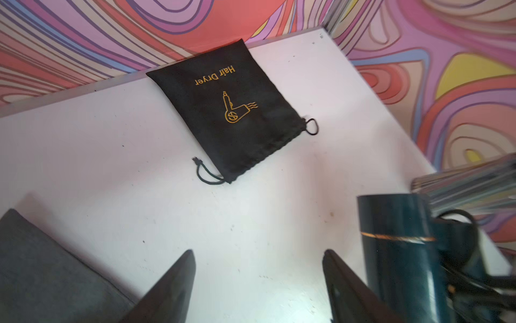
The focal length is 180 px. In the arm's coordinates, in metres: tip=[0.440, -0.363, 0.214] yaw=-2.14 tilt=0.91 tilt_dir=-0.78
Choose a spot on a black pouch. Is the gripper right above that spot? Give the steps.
Black pouch: pixel (240, 119)
Going straight down, the gripper lands at: (224, 250)
Offset right in the picture ≈ 0.014 m
Offset up in the picture ≈ 0.211 m
Picture right, in the arm's axes = (cos(yaw), sin(yaw)) = (cos(-2.14), sin(-2.14)) = (-0.539, -0.842)
Picture up, in the arm's axes = (-sin(yaw), cos(yaw)) = (0.842, -0.539)
Move = offset right · picture right + offset up · picture up = 0.014 · (-0.539, -0.842) + 0.211 · (0.842, -0.539) = (0.170, -0.126) m
Goal = tip + move = (0.440, -0.363) + (0.170, -0.126) = (0.610, -0.489) m
Length of the move = √(0.170² + (-0.126)²) = 0.212 m
Lined up (within 0.02 m)? 0.212 ≥ 0.02, so no
